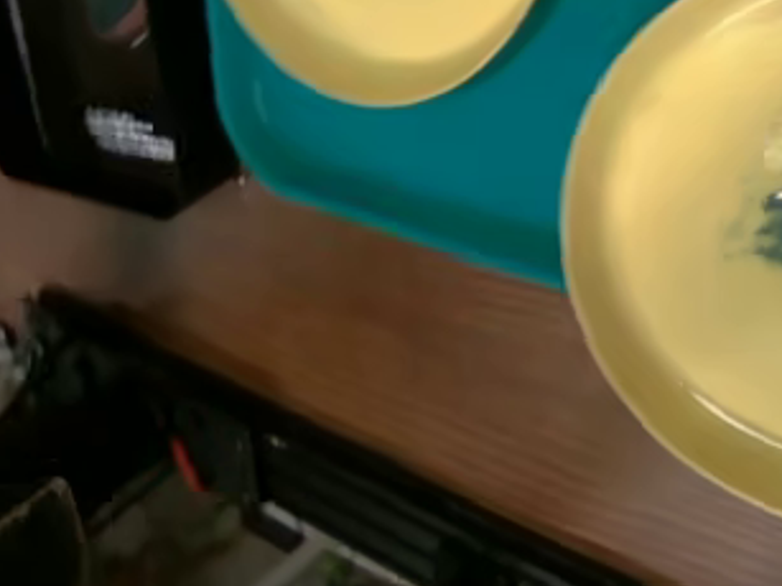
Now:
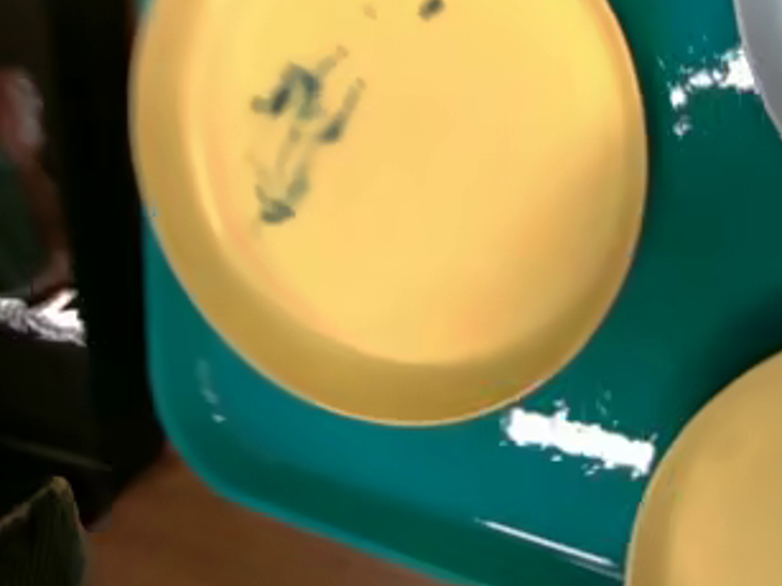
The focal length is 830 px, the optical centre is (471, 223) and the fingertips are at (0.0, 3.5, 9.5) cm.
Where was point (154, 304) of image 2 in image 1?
[214, 34]
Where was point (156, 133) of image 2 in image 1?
out of view
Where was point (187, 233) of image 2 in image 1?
out of view
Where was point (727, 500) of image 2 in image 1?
[648, 150]
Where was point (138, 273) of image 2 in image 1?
[201, 9]
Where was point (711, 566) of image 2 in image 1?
[640, 215]
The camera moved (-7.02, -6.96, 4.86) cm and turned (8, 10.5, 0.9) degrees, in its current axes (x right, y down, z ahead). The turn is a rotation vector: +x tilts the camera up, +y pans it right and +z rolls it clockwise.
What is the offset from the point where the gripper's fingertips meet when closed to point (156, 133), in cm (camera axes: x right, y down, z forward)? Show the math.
In image 1: out of view, so can't triangulate
Estimated depth: about 30.3 cm
Right of the camera = (x - centre x) * depth / focal length = (156 - 471) * 30.3 / 830 = -11.5 cm
Down from the camera = (y - centre y) * depth / focal length = (133 - 223) * 30.3 / 830 = -3.3 cm
Offset = (right, down, depth) - fingertips = (-11.5, -3.3, 30.3) - (0.0, 3.5, 9.5) = (-11.5, -6.8, 20.8) cm
Between the fingers? no
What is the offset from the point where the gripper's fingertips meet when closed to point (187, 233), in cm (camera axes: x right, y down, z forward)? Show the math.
In image 1: out of view, so can't triangulate
Estimated depth: about 31.1 cm
Right of the camera = (x - centre x) * depth / focal length = (187 - 471) * 31.1 / 830 = -10.6 cm
Down from the camera = (y - centre y) * depth / focal length = (233 - 223) * 31.1 / 830 = 0.4 cm
Offset = (right, down, depth) - fingertips = (-10.6, 0.4, 31.1) - (0.0, 3.5, 9.5) = (-10.6, -3.1, 21.6) cm
Between the fingers? no
